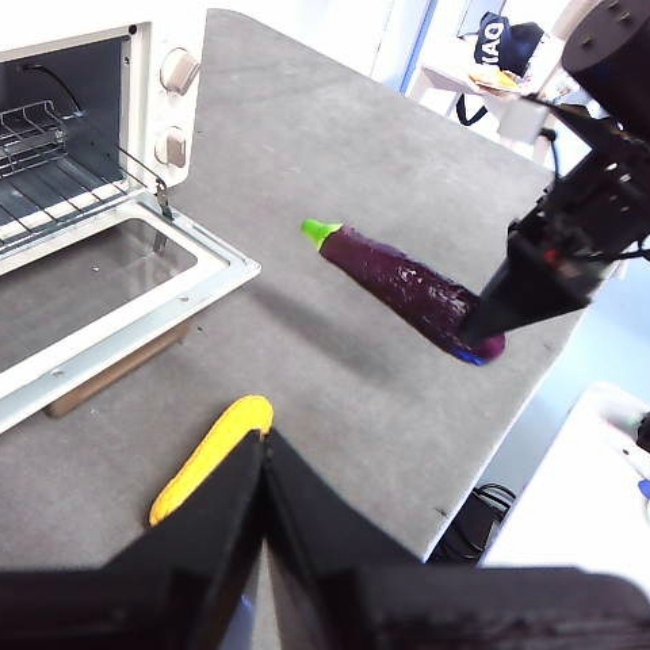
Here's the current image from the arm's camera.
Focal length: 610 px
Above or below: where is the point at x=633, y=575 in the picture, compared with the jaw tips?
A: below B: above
A
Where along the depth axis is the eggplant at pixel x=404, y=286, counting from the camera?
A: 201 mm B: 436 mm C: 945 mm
B
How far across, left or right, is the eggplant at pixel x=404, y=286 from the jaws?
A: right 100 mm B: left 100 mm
A
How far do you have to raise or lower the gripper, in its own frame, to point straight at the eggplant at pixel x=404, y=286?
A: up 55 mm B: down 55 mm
B
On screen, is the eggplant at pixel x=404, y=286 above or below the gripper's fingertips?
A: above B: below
A
